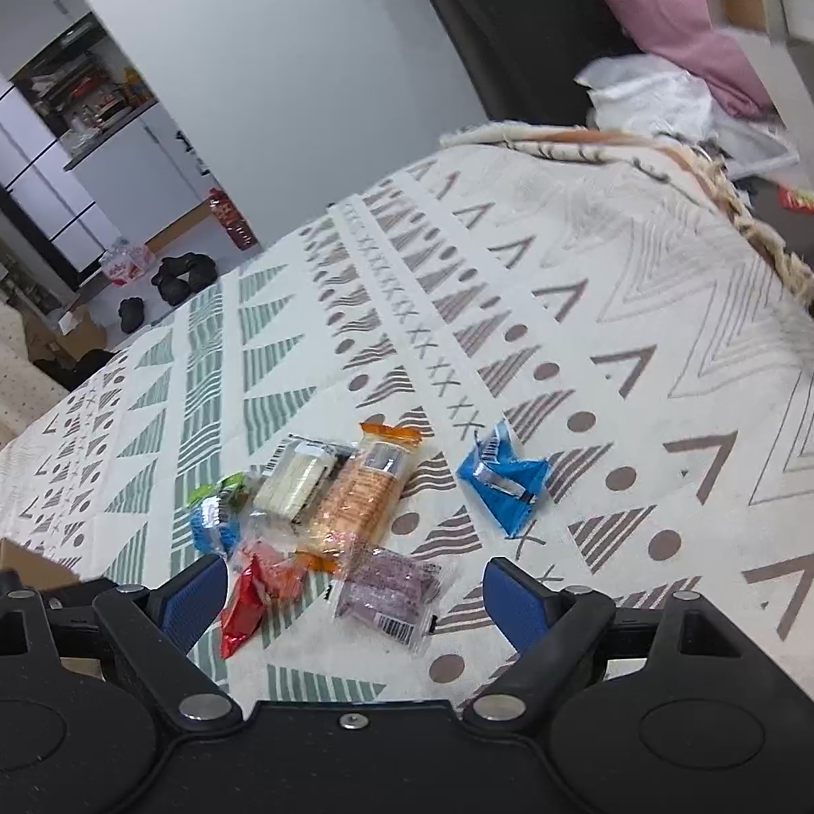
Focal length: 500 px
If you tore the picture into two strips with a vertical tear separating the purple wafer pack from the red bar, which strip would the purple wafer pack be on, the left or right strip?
right
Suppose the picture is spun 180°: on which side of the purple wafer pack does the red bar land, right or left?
right
